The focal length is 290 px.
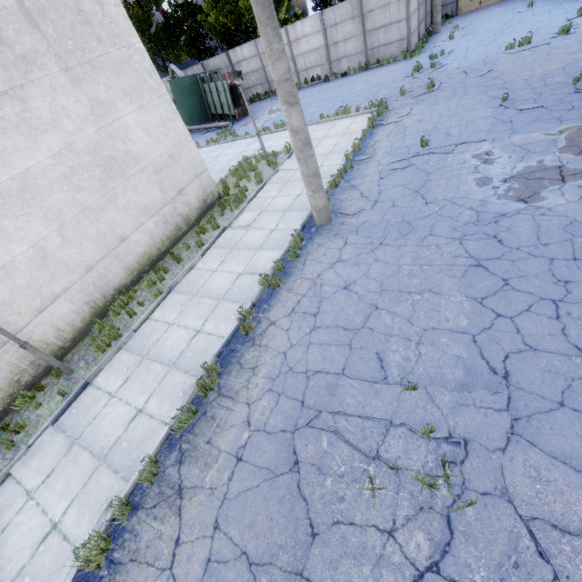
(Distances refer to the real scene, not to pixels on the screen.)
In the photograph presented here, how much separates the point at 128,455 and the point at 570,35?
70.9ft

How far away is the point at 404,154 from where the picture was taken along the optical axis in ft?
32.1

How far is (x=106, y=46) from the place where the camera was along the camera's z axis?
316 inches

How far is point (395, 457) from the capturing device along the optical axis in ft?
12.8

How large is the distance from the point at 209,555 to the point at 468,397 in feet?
13.5

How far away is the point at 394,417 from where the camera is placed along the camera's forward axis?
4.27 metres

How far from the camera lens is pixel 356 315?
5828 mm

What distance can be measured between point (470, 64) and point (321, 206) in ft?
43.2

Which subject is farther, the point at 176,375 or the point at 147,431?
the point at 176,375

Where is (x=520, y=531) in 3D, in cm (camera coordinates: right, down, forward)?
(244, 256, 310)

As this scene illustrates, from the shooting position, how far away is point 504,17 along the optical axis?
18000mm

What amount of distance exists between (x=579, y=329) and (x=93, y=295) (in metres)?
10.8

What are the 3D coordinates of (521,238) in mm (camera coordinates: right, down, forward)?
(4620, -1048, 5832)

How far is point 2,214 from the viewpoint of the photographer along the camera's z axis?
21.7 feet

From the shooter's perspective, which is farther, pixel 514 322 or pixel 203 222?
pixel 203 222

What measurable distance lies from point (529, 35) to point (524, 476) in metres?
20.3

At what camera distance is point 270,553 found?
367cm

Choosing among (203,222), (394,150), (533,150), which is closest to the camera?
(533,150)

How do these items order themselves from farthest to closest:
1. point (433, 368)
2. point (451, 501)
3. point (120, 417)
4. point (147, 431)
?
point (120, 417), point (147, 431), point (433, 368), point (451, 501)

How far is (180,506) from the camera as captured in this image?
4.39 m

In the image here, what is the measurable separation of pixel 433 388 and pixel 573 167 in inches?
262

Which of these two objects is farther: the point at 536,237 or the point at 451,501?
the point at 536,237

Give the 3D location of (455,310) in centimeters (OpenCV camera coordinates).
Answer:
(293, 35, 520)
